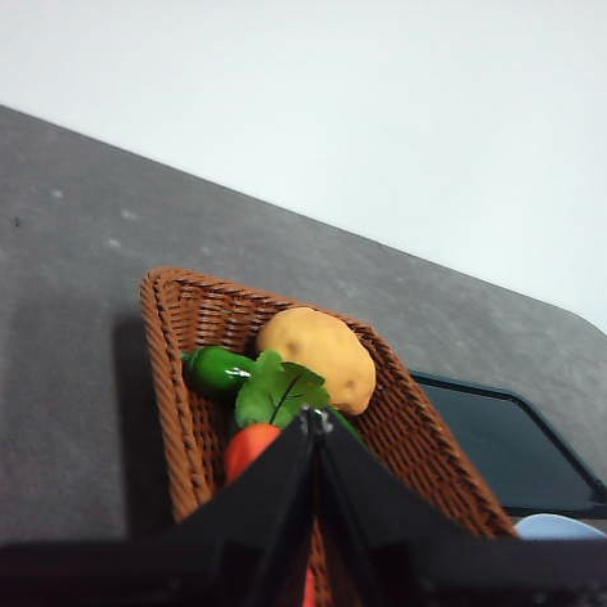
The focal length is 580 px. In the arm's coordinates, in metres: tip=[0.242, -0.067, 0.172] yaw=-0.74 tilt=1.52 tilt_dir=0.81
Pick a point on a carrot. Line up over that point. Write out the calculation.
Carrot: pixel (250, 440)
Spot straight below the gripper: below the picture
Gap right in the picture: about 0.018 m
Gap up in the picture: about 0.139 m
Picture right, in the arm's axes = (cos(yaw), sin(yaw)) = (cos(-0.74), sin(-0.74)) = (0.738, -0.674)
Picture up, in the arm's axes = (-sin(yaw), cos(yaw)) = (0.674, 0.738)
Move = gap right * picture right + gap up * picture up = 0.018 * (0.738, -0.674) + 0.139 * (0.674, 0.738) = (0.107, 0.090) m
Target = tip + move = (0.242, -0.067) + (0.107, 0.090) = (0.349, 0.023) m
Distance to move = sqrt(0.107^2 + 0.090^2) = 0.140 m
Lined up before the move (within 0.02 m)? 0.140 >= 0.02, so no
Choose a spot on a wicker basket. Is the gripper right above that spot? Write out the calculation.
Wicker basket: pixel (193, 309)
Spot straight below the gripper: below the picture
Gap right in the picture: about -0.036 m
Gap up in the picture: about 0.250 m
Picture right, in the arm's axes = (cos(yaw), sin(yaw)) = (cos(-0.74), sin(-0.74)) = (0.738, -0.674)
Picture up, in the arm's axes = (-sin(yaw), cos(yaw)) = (0.674, 0.738)
Move = gap right * picture right + gap up * picture up = -0.036 * (0.738, -0.674) + 0.250 * (0.674, 0.738) = (0.142, 0.209) m
Target = tip + move = (0.242, -0.067) + (0.142, 0.209) = (0.384, 0.142) m
Distance to move = sqrt(0.142^2 + 0.209^2) = 0.253 m
Lined up (within 0.02 m)? 0.253 >= 0.02, so no
